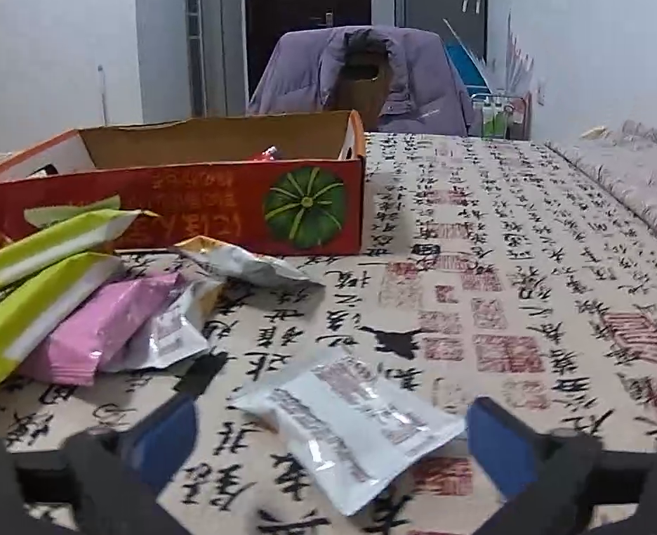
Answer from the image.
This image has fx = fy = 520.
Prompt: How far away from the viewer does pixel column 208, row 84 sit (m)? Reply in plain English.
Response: Pixel column 208, row 84 appears at a camera distance of 3.899 m.

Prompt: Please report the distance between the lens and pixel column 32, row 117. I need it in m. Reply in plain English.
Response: The camera is separated from pixel column 32, row 117 by 2.828 m.

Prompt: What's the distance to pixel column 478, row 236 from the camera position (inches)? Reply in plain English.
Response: Looking through the camera, pixel column 478, row 236 is about 15.9 in away.

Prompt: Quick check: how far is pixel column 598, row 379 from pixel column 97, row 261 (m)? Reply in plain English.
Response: The direct distance between pixel column 598, row 379 and pixel column 97, row 261 works out to 0.269 m.

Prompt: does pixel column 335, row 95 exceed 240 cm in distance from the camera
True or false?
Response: false

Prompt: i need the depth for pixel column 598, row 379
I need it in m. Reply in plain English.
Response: In this image, the depth of pixel column 598, row 379 is roughly 0.230 m.

